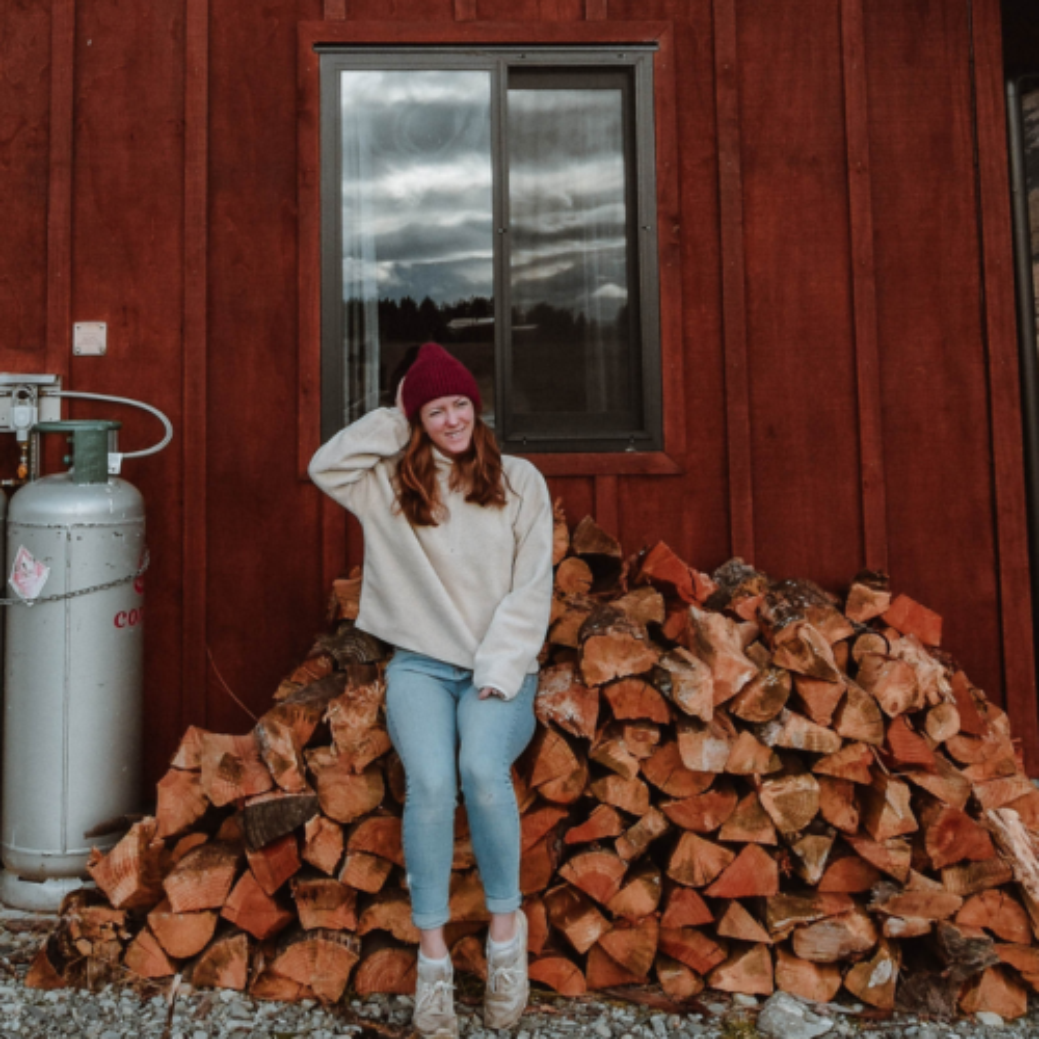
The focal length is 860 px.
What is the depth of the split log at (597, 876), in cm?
236.9
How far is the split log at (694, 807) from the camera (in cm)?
239.1
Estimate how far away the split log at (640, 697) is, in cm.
243.0
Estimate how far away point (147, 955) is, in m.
2.402
